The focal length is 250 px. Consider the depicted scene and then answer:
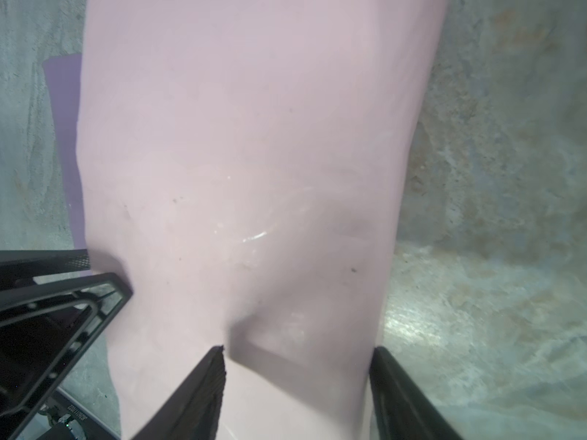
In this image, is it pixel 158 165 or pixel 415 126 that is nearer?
pixel 158 165

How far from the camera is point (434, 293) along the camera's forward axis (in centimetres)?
13.2

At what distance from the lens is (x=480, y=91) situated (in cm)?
10.8

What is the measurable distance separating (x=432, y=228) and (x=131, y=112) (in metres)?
0.145

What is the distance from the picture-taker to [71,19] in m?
0.219

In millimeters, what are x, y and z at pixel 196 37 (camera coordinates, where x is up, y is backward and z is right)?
(56, -81, -32)

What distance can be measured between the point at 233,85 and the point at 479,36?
0.107 metres

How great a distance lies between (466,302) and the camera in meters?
0.126

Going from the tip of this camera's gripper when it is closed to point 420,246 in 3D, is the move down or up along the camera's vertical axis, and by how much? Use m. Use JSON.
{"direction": "up", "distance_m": 0.037}

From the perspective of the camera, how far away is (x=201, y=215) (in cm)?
9.0

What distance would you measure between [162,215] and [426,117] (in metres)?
0.125

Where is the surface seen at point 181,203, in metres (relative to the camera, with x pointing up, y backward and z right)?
(0.006, -0.093, -0.042)

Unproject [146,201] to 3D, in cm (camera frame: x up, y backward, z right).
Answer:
(0.7, -9.9, -5.8)

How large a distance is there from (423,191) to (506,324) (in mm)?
74

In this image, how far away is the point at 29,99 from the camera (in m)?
0.278

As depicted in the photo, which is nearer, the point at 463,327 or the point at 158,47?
the point at 158,47

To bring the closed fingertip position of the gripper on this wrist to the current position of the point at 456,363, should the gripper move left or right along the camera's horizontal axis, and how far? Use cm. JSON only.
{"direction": "right", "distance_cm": 9.0}

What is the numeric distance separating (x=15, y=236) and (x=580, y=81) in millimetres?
598

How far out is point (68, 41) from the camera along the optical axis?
22.7 cm

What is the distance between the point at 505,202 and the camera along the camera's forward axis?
0.112 metres

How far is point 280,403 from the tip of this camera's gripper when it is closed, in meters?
0.022

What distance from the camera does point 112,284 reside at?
110mm

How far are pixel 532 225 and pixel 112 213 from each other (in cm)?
18.6

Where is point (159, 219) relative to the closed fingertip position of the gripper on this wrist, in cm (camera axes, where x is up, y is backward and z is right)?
(5.1, -0.4, -5.3)

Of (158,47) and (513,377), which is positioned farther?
(513,377)
